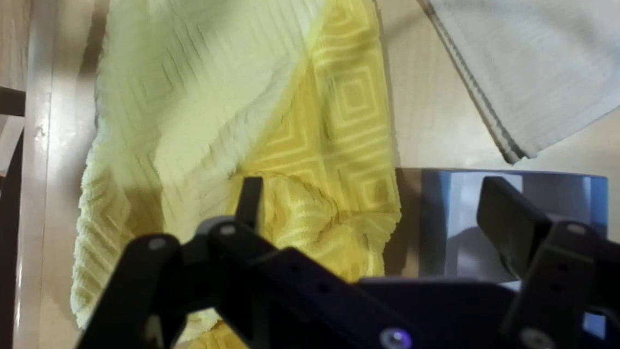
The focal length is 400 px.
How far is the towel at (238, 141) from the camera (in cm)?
30.3
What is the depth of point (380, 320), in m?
0.07
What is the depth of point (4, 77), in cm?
107.9
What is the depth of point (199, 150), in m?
0.33
